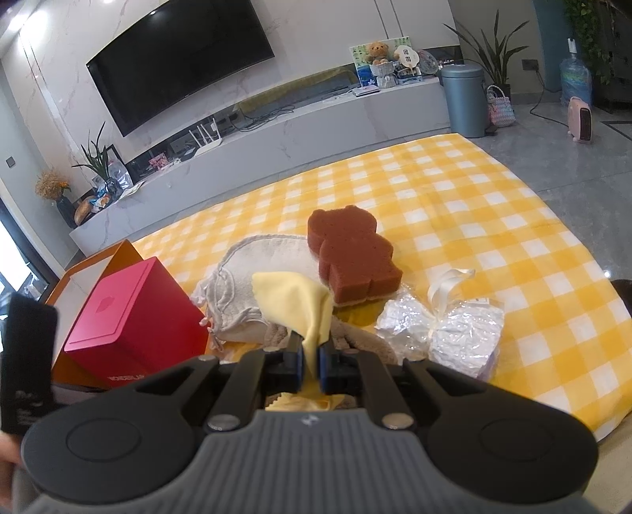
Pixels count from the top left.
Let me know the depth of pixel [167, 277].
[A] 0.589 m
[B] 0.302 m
B
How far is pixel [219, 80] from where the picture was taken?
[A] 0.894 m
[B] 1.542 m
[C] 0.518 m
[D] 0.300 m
B
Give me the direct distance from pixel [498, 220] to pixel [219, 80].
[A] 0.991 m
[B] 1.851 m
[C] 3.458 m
B
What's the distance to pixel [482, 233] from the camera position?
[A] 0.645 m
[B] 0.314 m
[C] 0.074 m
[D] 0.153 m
B
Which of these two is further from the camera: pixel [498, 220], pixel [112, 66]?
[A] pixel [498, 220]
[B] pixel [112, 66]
B
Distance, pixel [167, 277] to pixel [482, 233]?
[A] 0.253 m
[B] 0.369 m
B
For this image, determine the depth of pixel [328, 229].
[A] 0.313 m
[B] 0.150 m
A
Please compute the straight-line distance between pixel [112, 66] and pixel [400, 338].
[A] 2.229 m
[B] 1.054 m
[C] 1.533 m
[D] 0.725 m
A
